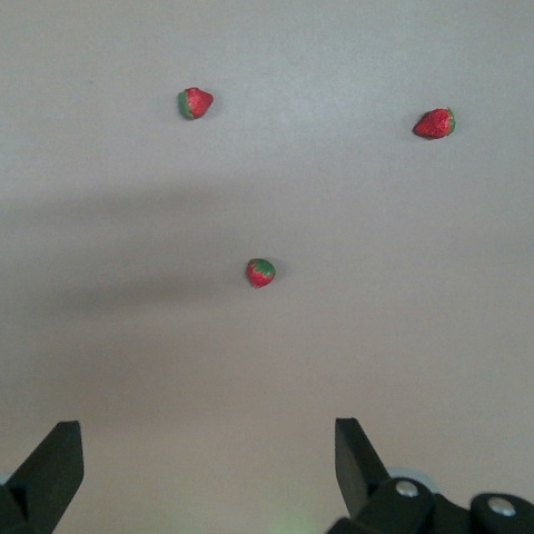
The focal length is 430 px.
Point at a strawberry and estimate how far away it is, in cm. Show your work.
Position in the image: (436, 125)
Endpoints: (433, 110), (433, 138)
Size in the image = 138 - 110 = 28 px
Physical size ≈ 2.9 cm
Depth = focal length × physical size / size in the image = 430 × 2.9 / 28 = 44.5 cm
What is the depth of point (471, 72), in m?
0.465
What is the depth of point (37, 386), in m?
0.565
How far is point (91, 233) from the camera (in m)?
0.510
